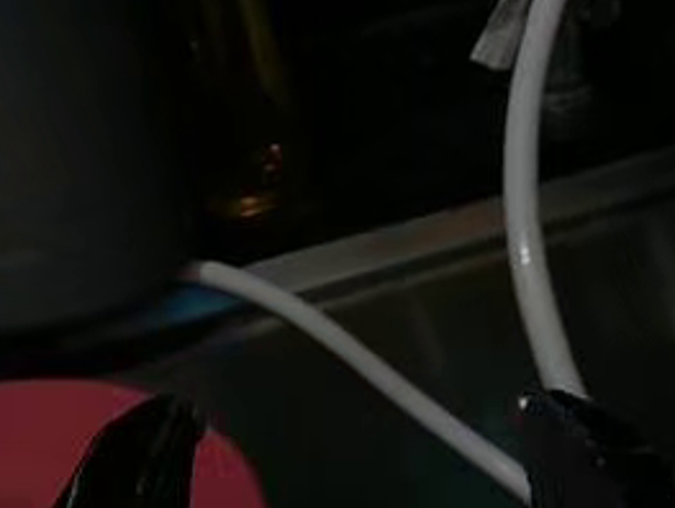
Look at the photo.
| the point at x=34, y=334 z distance from camera (millimeters) | 420 |
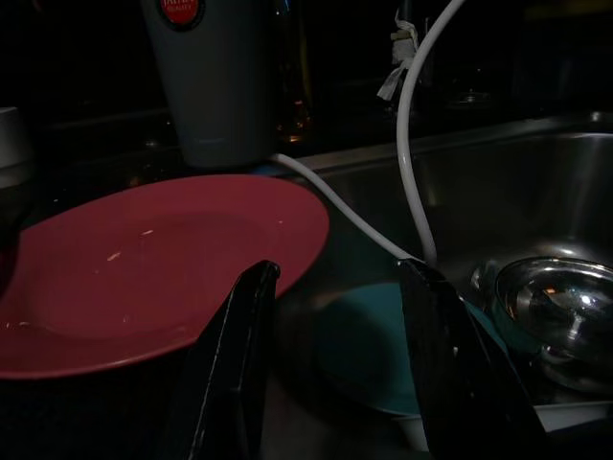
| the pink plate at x=144, y=264 z distance from camera (millimeters) | 264 |
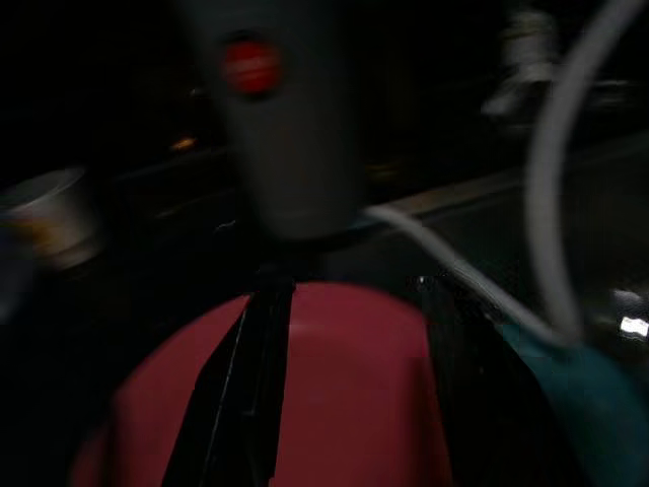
| the pink plate at x=345, y=406 z distance from camera (millimeters) | 248 |
